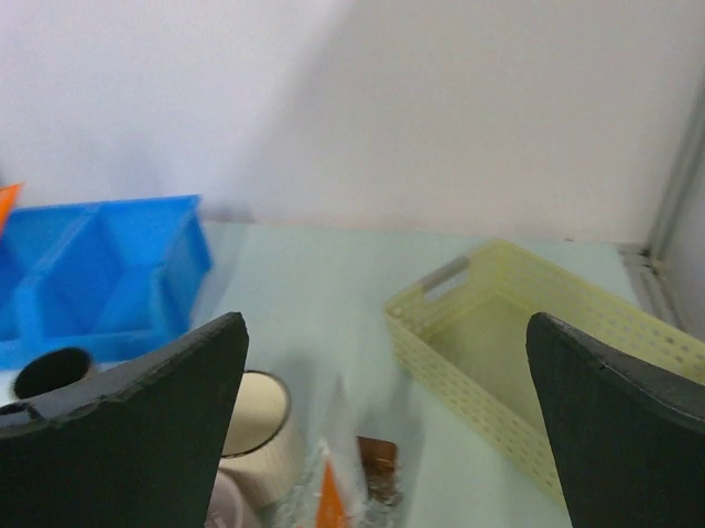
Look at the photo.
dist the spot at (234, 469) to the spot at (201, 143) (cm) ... 58.5
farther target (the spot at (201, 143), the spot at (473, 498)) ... spot at (201, 143)
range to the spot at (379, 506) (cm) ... 41.6
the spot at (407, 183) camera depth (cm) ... 77.1
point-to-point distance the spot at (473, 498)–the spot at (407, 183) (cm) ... 49.2
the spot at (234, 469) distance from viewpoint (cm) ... 38.4
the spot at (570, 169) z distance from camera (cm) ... 69.8
